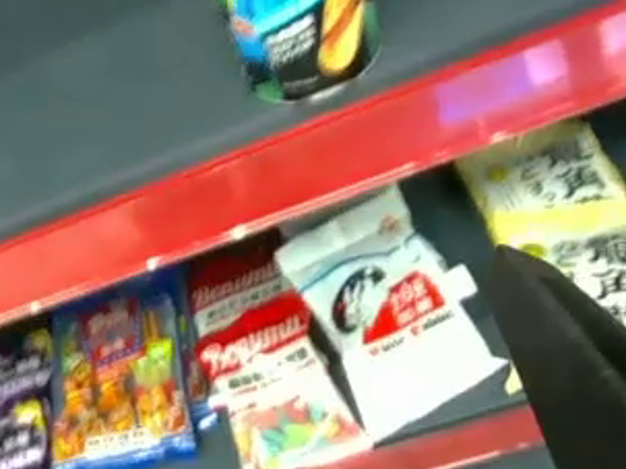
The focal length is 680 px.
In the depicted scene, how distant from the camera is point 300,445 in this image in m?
0.63

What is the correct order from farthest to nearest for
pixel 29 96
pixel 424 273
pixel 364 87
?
pixel 424 273, pixel 29 96, pixel 364 87

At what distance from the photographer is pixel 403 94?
0.29 m

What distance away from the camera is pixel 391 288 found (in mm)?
666

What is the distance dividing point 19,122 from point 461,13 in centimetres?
23.2

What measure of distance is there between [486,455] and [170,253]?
0.45m

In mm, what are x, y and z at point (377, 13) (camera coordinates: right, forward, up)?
(27, 328, 99)

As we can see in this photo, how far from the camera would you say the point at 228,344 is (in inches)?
26.39

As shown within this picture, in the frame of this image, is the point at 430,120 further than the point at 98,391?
No

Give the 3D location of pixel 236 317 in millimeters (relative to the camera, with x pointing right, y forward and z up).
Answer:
(-80, 696, -87)

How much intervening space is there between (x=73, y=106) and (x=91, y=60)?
0.122ft

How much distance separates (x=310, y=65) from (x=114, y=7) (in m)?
0.18

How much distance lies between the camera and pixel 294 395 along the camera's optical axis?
2.097ft

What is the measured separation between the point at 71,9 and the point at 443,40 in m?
0.25

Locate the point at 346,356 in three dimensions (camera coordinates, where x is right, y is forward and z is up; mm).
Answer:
(29, 649, -116)

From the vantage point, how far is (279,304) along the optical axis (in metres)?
0.68

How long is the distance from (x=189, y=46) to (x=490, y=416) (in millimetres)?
435

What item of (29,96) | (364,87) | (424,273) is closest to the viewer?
(364,87)

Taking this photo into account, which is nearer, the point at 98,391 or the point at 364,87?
the point at 364,87

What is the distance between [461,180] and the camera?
778 millimetres

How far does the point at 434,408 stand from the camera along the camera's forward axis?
0.63 meters

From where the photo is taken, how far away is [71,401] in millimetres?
678

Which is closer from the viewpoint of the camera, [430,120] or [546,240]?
[430,120]
